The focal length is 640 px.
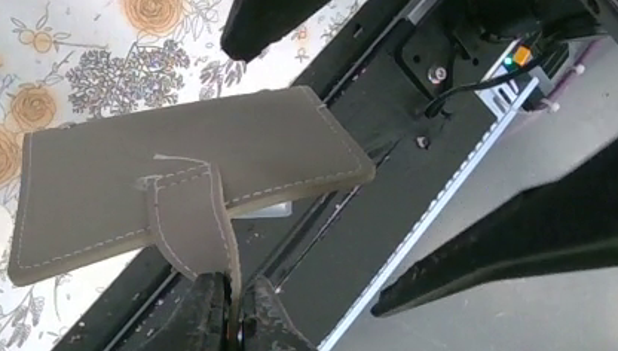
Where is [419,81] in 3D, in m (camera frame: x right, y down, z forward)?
(0.085, -0.073, 0.515)

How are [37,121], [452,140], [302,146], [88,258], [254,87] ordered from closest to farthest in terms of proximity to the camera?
[88,258], [302,146], [37,121], [254,87], [452,140]

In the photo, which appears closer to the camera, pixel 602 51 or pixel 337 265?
pixel 337 265

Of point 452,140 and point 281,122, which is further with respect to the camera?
point 452,140

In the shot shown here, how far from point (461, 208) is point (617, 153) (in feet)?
1.445

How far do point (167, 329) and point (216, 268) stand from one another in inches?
1.82

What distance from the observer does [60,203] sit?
182 millimetres

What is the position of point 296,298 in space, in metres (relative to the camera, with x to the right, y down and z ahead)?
(-0.011, 0.091, 0.474)

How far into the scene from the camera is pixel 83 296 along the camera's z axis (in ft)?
1.340

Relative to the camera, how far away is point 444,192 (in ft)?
1.750

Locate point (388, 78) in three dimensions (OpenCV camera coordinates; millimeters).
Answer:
(60, -75, 510)

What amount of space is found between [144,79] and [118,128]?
8.76 inches

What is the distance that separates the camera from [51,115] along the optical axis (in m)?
0.399

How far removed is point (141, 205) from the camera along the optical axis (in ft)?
0.580

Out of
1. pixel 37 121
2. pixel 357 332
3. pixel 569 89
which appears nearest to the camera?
pixel 37 121

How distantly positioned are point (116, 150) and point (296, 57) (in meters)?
0.290

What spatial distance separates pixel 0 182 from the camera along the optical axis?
385 mm

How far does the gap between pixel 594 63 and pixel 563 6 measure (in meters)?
0.192

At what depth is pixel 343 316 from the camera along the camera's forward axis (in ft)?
1.621

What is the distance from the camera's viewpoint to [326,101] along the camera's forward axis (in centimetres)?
48.9

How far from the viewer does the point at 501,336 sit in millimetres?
565

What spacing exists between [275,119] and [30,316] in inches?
10.66

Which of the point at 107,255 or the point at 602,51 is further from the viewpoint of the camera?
the point at 602,51
